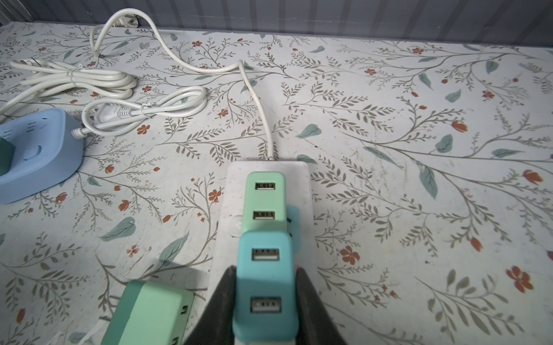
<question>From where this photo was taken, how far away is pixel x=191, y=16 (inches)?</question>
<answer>The estimated depth of pixel x=191, y=16 from the camera is 16.1 inches.</answer>
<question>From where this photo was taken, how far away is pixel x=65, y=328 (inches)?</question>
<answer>The estimated depth of pixel x=65, y=328 from the camera is 6.1 inches.</answer>
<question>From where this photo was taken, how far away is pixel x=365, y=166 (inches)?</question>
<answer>The estimated depth of pixel x=365, y=166 from the camera is 8.2 inches.</answer>
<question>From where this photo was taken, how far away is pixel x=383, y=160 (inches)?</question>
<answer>The estimated depth of pixel x=383, y=160 from the camera is 8.3 inches.</answer>
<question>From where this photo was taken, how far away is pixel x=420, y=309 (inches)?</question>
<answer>The estimated depth of pixel x=420, y=309 from the camera is 5.8 inches.</answer>
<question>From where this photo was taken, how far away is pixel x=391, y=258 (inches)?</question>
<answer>The estimated depth of pixel x=391, y=258 from the camera is 6.5 inches.</answer>
